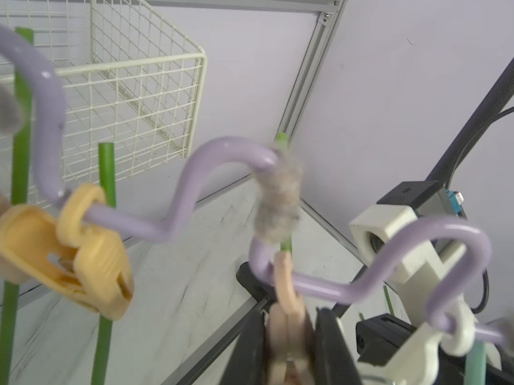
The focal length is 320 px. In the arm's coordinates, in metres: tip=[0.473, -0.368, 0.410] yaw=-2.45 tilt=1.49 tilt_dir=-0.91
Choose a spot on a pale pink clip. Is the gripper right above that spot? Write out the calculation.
Pale pink clip: at (287, 380)
Spot straight below the gripper: (293, 328)
Gap right in the image ≈ -0.002 m
Gap up in the image ≈ -0.013 m
Image right, in the arm's axes = (cos(yaw), sin(yaw)) = (cos(-2.45), sin(-2.45)) = (-0.770, -0.638)
Image up, in the arm's axes = (-sin(yaw), cos(yaw)) = (0.638, -0.770)
Move = gap right × image right + gap up × image up = -0.002 × (-0.770, -0.638) + (-0.013) × (0.638, -0.770) = (-0.007, 0.011) m
Goal = tip + move = (0.473, -0.368) + (-0.007, 0.011) = (0.466, -0.357) m
Length of the move = √((-0.007)² + 0.011²) = 0.013 m
Lined up (within 0.02 m)? 0.013 < 0.02, so yes
